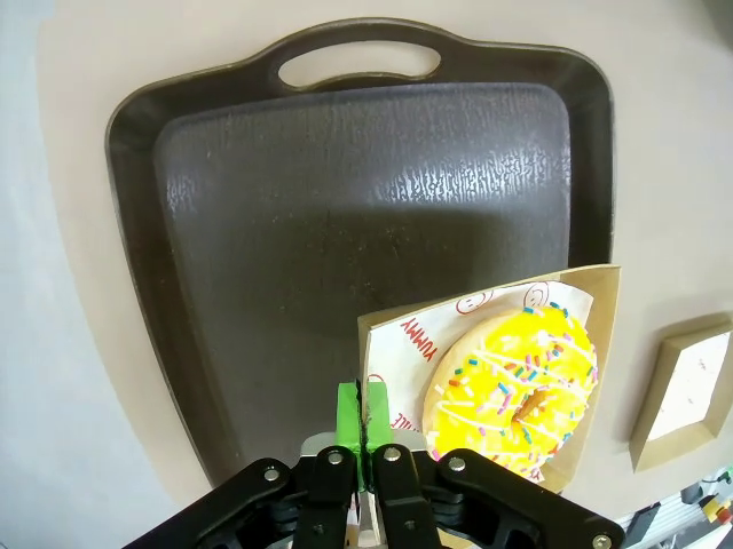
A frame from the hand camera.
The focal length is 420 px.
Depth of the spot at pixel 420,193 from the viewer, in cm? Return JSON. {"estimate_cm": 23.4}
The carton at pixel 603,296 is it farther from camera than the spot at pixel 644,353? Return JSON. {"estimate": false}
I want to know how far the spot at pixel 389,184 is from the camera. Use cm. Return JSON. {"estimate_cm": 23.1}
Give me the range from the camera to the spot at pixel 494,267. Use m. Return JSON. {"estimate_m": 0.252}
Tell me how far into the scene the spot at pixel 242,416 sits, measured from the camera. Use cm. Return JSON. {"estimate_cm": 28.5}
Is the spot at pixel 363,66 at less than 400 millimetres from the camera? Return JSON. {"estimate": true}
